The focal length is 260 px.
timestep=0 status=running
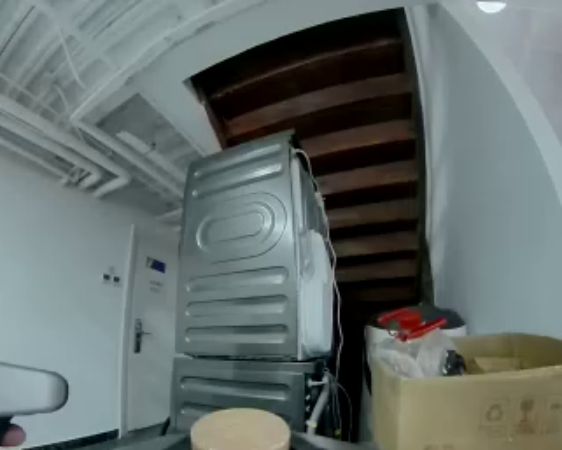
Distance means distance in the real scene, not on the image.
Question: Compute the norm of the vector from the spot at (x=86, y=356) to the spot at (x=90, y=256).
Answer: ~2.9 feet

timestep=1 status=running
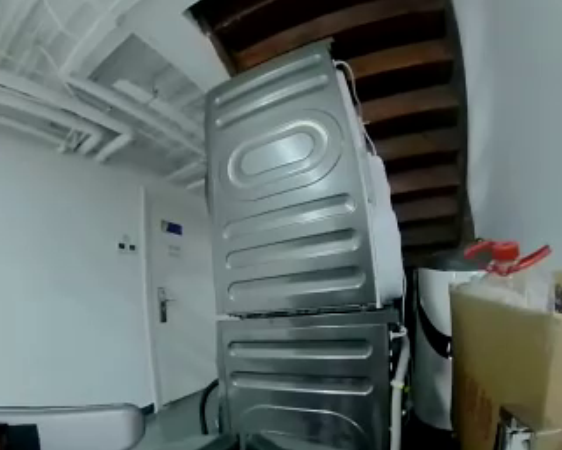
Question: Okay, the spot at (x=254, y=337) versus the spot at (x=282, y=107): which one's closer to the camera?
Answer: The spot at (x=254, y=337)

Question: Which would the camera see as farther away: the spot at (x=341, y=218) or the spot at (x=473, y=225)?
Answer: The spot at (x=473, y=225)

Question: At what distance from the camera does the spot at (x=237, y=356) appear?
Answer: ~2.3 feet

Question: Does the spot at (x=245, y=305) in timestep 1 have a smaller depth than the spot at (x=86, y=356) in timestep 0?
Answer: Yes

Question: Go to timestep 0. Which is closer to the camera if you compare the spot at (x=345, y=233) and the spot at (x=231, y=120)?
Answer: The spot at (x=231, y=120)

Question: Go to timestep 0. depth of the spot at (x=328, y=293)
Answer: ~3.0 feet

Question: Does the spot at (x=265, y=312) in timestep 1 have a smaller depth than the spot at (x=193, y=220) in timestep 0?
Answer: Yes

